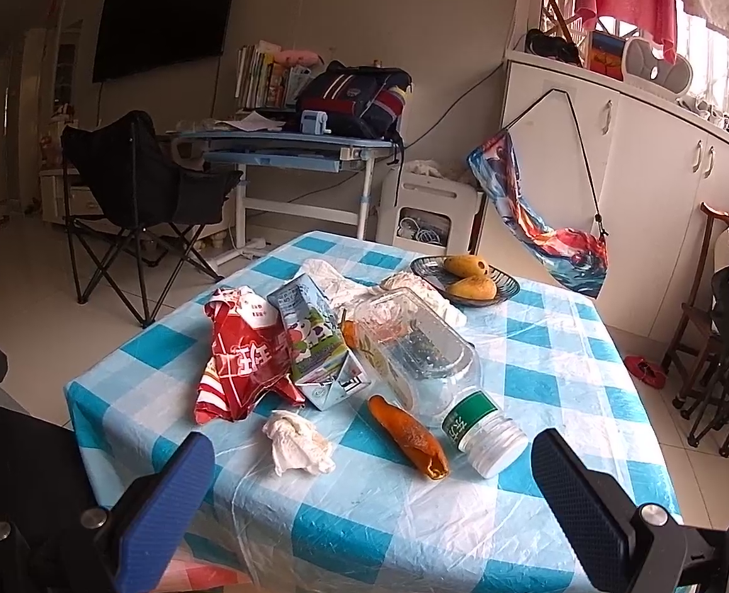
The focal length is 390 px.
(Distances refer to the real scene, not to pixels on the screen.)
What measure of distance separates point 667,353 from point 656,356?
6.8cm

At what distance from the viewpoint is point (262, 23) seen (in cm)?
150.1

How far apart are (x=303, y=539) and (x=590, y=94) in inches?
56.76

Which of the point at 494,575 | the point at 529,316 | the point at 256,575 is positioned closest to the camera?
the point at 494,575

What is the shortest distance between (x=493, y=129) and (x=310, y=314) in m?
1.425

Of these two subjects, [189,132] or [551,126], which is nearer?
[551,126]

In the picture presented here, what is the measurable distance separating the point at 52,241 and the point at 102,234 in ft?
1.757

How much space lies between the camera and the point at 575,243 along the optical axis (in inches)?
47.12

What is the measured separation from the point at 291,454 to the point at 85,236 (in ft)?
7.141

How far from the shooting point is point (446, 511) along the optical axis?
20.0 cm

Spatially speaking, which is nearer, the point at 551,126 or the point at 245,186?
the point at 551,126

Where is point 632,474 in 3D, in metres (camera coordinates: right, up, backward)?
(0.207, -0.133, -0.221)

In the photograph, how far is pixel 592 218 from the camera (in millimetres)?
1189

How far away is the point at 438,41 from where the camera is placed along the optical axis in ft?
4.374

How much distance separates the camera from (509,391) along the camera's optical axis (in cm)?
32.3

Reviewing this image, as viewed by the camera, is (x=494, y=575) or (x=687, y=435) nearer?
(x=494, y=575)

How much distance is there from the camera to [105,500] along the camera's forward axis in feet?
0.816

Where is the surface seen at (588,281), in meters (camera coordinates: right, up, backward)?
(0.795, 0.067, -1.213)

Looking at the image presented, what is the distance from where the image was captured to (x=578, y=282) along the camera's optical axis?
1.226m

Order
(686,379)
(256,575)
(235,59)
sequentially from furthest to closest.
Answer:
1. (235,59)
2. (686,379)
3. (256,575)

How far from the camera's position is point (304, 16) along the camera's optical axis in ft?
4.718

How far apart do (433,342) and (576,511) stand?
0.199m

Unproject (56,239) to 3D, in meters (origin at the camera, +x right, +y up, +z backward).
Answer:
(-1.898, 0.400, -1.819)
